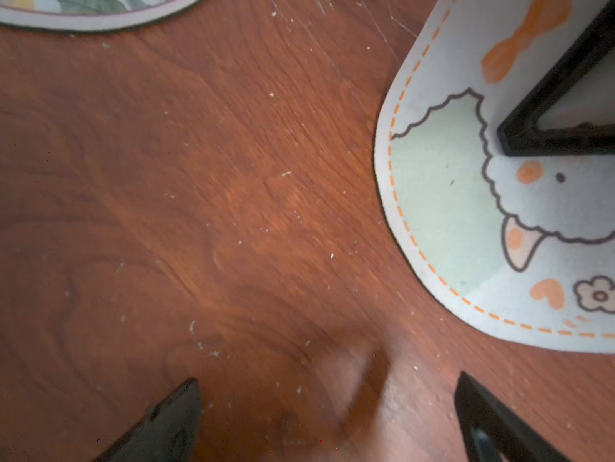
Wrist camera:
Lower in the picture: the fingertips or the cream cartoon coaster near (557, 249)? The fingertips
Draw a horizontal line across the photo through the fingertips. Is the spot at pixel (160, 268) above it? Yes
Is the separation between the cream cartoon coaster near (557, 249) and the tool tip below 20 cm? Yes
